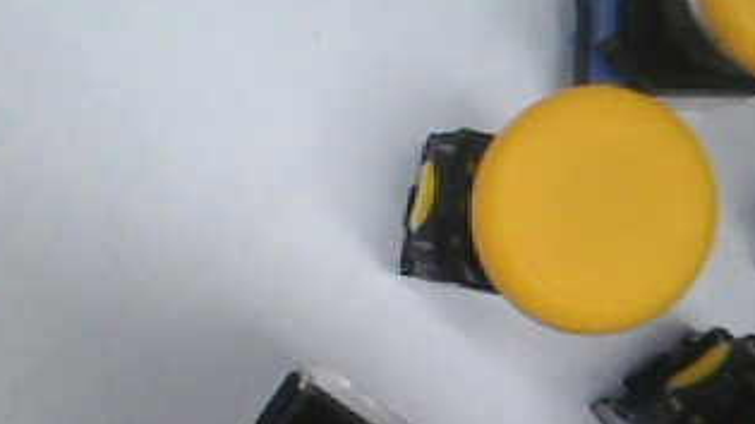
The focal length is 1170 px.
I'm about to grab the yellow button near (598, 188). How wide is it? A rough figure will do. Answer: The real-world width of the yellow button near (598, 188) is close to 38 mm.
